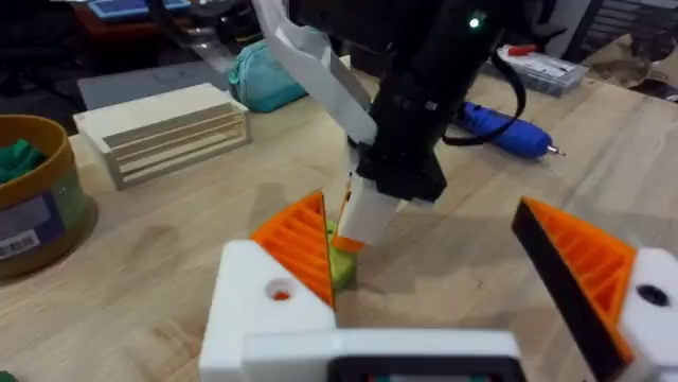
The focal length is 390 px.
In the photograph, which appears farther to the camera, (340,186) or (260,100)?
(260,100)

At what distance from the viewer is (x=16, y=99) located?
7.372 ft

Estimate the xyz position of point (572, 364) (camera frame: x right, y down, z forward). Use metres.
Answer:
(0.192, 0.137, 0.312)

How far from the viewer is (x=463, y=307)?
0.35 m

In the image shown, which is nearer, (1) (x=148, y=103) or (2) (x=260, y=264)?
(2) (x=260, y=264)

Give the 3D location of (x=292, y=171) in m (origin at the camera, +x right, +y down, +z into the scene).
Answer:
(-0.056, -0.031, 0.502)

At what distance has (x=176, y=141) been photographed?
49.6 cm

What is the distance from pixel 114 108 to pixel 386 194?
40.4 cm

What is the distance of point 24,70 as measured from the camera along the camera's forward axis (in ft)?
7.05

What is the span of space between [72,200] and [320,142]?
1.026 feet

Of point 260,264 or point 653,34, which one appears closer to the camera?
point 260,264

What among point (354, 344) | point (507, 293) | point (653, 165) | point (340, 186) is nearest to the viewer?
point (354, 344)

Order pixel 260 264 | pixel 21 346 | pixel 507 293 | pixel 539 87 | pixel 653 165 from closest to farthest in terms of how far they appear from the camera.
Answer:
1. pixel 260 264
2. pixel 21 346
3. pixel 507 293
4. pixel 653 165
5. pixel 539 87

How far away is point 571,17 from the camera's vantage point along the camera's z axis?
184.0 centimetres

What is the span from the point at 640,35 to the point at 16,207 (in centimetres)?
187.8

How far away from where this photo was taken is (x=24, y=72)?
7.155 feet

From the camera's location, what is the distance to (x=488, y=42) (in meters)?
0.23

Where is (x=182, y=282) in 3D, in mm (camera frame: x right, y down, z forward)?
(-140, 80, 352)

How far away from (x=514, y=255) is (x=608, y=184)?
22.9 centimetres

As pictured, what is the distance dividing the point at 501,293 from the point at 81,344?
1.184ft

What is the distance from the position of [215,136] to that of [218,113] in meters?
0.03

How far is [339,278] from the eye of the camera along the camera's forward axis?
13.51 inches

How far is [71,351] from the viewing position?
294mm
